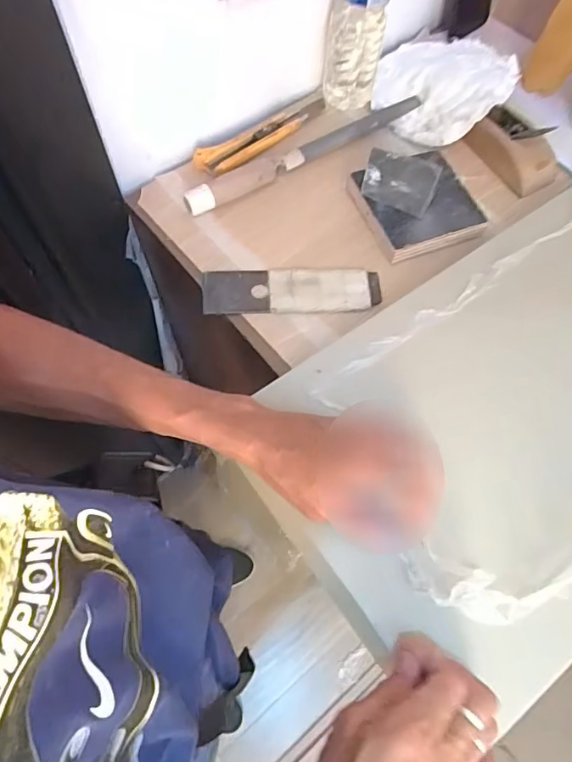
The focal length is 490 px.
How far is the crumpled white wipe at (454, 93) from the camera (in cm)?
63.1
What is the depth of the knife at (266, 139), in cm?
60.5
